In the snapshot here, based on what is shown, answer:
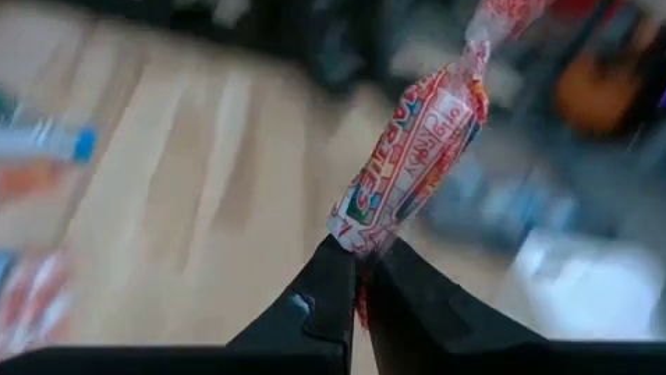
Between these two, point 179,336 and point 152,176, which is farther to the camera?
point 152,176

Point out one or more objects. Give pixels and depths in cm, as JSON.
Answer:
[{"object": "red-and-white twisted candy", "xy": [417, 159], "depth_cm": 8.9}]

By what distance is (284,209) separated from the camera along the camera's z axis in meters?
0.41

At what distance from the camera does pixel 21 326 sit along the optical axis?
10.07 inches

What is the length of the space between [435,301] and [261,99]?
475 millimetres

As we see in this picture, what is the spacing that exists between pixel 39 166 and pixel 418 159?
35.7 centimetres

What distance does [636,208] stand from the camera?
2549 millimetres

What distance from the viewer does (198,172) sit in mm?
405

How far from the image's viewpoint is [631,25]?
9.273ft

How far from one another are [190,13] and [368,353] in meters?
0.46

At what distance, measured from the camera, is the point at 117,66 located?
1.553 ft

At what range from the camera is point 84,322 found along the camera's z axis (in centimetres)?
27.8

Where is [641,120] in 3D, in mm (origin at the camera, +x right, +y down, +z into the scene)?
(1876, -407, 2772)

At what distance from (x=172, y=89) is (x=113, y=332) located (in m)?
0.28

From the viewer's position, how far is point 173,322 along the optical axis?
0.978 feet

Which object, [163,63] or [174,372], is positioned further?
[163,63]

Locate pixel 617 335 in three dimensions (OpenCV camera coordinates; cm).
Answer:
(24.4, 12.7, 39.5)

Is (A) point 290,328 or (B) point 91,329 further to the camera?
(B) point 91,329
